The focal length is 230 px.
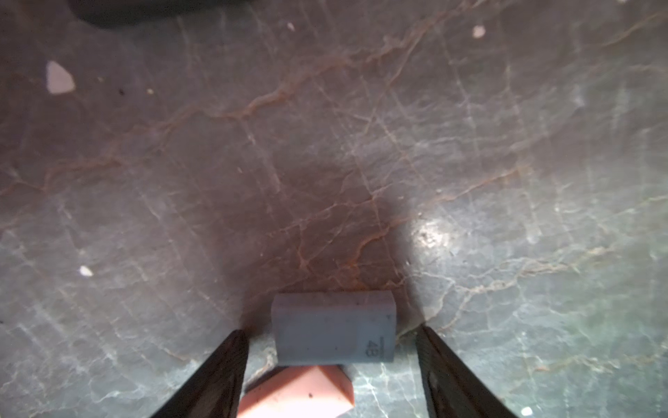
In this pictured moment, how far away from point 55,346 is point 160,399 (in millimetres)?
49

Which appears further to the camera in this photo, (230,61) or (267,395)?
(267,395)

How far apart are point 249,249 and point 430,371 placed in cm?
7.7

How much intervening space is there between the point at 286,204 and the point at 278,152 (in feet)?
0.06

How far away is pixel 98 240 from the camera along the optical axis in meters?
0.09

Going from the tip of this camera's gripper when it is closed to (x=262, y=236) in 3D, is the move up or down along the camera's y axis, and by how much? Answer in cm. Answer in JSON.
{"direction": "up", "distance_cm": 4.1}

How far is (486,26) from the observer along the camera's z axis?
66 millimetres

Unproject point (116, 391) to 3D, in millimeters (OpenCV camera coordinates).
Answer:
(-99, 79, 107)

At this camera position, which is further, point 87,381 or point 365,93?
point 87,381

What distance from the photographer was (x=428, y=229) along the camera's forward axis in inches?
3.29

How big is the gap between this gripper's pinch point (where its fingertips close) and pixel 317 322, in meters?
0.02

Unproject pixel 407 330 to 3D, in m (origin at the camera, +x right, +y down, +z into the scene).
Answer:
(0.031, 0.047, 0.096)

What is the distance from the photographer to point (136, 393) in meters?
0.11

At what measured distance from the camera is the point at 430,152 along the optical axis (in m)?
0.08

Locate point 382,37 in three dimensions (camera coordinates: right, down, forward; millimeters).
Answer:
(15, -46, 67)

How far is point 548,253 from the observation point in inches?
3.36

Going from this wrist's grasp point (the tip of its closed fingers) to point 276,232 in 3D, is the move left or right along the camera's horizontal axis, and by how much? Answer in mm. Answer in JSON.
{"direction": "left", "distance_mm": 20}

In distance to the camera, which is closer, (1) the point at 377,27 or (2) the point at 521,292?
(1) the point at 377,27

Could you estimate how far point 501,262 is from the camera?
0.09m

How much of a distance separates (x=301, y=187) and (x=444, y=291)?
0.07 metres

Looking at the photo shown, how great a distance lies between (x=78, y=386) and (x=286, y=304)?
0.365 feet

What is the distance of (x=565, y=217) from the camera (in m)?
0.08

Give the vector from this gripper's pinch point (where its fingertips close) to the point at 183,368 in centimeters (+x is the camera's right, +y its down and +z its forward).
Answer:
(-6.5, 1.6, 0.8)

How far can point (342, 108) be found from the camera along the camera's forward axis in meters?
0.07

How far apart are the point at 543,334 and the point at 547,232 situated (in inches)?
1.70
